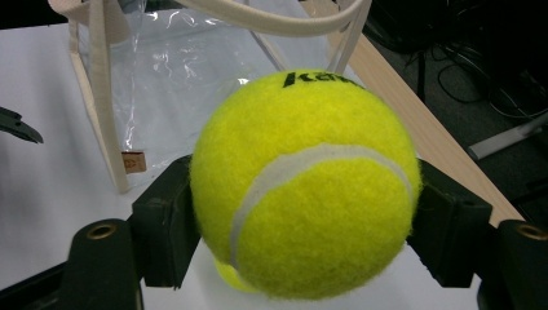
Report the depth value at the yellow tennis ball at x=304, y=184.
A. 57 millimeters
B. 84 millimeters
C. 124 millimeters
A.
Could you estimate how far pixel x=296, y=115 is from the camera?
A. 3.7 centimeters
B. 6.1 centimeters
B.
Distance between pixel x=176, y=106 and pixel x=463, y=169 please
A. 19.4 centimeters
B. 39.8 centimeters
B.
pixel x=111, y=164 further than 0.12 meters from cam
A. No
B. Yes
B.
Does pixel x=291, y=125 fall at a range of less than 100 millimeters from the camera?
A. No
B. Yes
B.
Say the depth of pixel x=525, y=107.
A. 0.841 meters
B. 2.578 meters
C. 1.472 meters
C.
